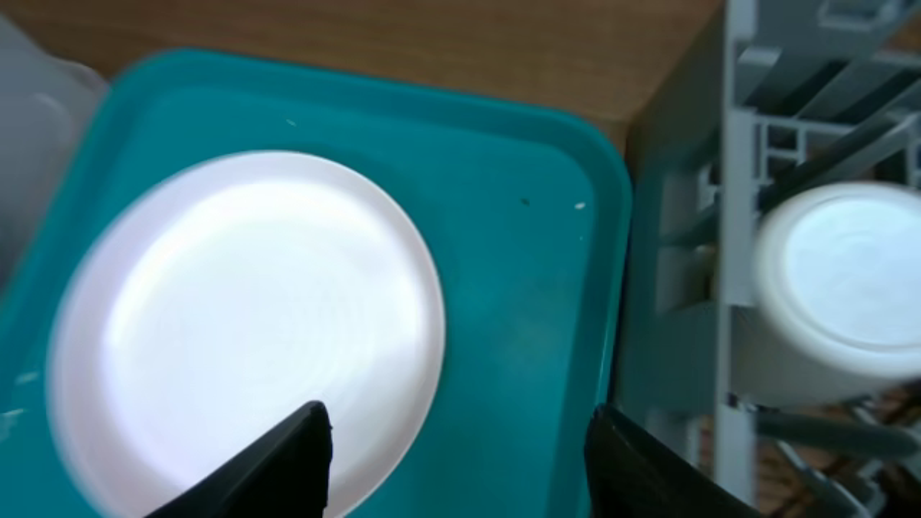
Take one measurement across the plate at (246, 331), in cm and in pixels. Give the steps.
True span ≈ 19.9 cm
Edge pixels: (52, 334), (445, 334)
Span in the image = 445 - 52 = 393 px
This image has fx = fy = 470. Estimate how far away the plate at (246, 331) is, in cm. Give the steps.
Distance = focal length · true span / span in the image = 470 · 19.9 / 393 = 23.8 cm
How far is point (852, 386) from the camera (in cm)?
14.3
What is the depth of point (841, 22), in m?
0.185
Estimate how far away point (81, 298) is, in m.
0.240
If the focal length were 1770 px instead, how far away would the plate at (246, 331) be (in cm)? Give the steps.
Distance = focal length · true span / span in the image = 1770 · 19.9 / 393 = 89.6 cm
